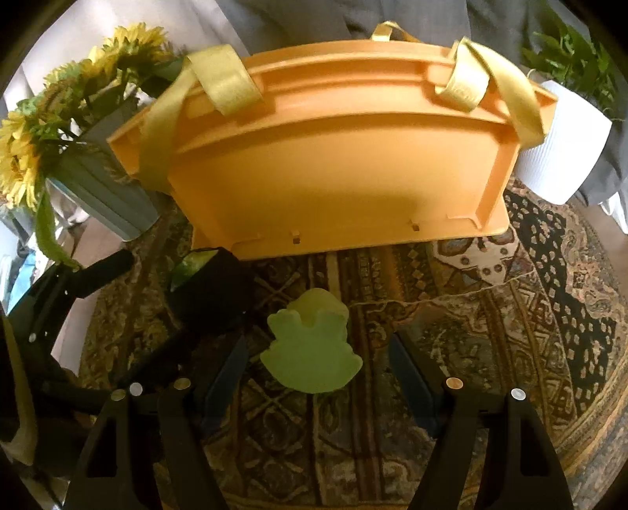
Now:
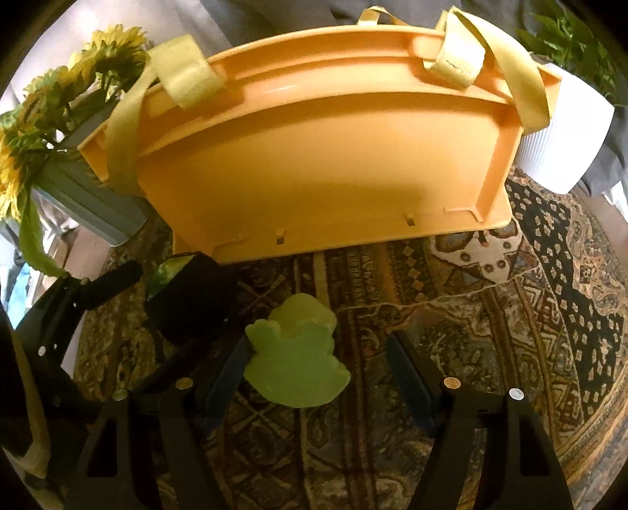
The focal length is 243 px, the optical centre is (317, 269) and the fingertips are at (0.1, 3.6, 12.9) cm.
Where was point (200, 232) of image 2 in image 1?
[219, 230]
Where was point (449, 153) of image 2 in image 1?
[452, 166]
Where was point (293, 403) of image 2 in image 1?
[307, 389]
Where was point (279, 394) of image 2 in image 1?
[293, 380]
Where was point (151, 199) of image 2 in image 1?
[178, 195]
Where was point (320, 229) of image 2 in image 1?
[333, 231]
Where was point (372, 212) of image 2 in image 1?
[381, 217]
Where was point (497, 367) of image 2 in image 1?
[494, 362]
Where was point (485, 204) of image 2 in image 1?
[484, 212]
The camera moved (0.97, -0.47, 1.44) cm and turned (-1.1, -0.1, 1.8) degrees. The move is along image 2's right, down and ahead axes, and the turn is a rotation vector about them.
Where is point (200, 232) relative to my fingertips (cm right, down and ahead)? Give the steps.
Match in image 1: (219, 230)
Lens distortion: too large to triangulate
Depth ≈ 16.6 cm
Right of the camera ≈ -8.8 cm
Down from the camera ≈ -2.8 cm
From the fingertips = (right, down, depth) − fingertips = (-8.8, -2.8, 16.6) − (0.1, 3.6, 12.9) = (-8.9, -6.4, 3.7) cm
Between the fingers? no
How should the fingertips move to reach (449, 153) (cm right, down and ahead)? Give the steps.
Match in image 1: (452, 166)
Lens distortion: too large to triangulate
Depth ≈ 11.8 cm
Right of the camera ≈ 7.9 cm
Down from the camera ≈ -7.0 cm
From the fingertips = (right, down, depth) − fingertips = (7.9, -7.0, 11.8) − (0.1, 3.6, 12.9) = (7.8, -10.6, -1.1) cm
Between the fingers? no
